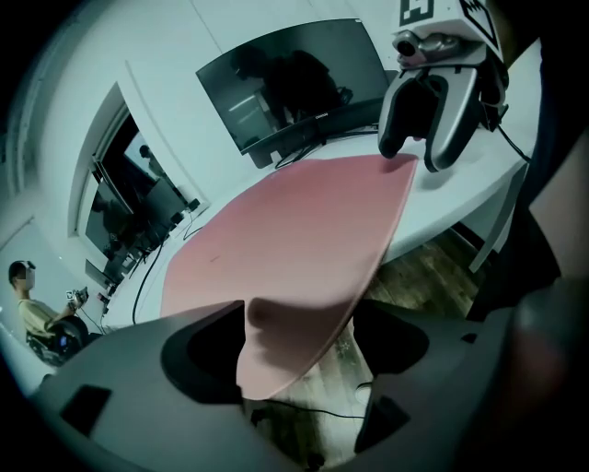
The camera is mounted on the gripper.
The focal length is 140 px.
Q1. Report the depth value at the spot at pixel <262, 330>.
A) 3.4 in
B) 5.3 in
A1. A

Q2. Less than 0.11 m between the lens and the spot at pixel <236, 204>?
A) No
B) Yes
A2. A

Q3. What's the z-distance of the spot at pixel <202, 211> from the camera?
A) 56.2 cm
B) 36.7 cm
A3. A

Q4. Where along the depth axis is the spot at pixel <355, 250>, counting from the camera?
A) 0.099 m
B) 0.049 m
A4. A

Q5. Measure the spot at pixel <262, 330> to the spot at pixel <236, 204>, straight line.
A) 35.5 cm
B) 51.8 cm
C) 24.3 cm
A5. C

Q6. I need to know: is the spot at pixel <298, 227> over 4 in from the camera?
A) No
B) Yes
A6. B

